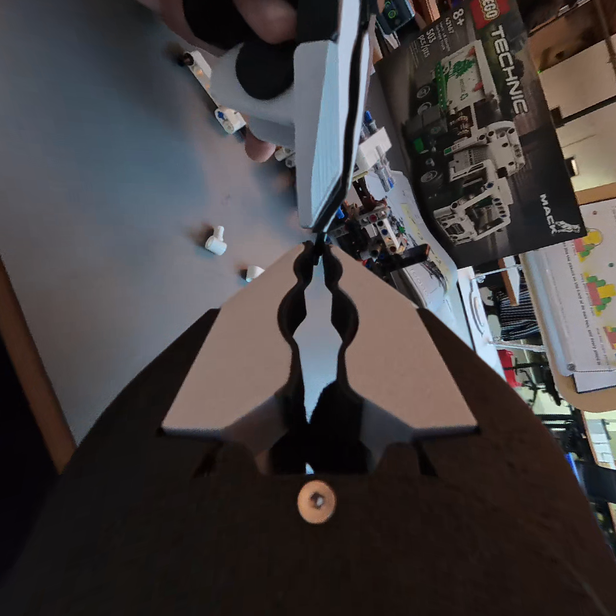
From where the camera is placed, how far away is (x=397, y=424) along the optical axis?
0.218 ft

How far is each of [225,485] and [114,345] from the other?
9.7cm

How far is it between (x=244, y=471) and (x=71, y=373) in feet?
0.300

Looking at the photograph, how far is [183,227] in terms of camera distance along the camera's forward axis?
161 millimetres

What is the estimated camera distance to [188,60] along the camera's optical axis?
176 millimetres

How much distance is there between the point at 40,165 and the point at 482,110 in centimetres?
50.3

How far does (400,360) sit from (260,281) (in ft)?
0.173

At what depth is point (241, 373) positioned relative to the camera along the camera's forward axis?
0.078 meters

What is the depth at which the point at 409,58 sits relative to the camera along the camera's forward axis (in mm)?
445

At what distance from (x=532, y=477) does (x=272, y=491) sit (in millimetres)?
45

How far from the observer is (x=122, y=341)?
5.17 inches

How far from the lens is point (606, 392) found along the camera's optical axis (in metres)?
0.480

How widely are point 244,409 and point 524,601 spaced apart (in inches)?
2.02

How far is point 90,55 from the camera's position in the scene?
13.9 cm

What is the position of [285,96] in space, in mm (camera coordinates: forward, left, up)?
(119, 9, 83)

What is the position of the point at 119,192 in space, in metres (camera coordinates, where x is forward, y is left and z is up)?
(0.140, 0.082, 0.051)

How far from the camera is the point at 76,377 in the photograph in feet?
0.388

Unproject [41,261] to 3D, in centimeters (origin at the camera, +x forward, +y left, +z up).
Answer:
(11.5, 9.3, 1.7)
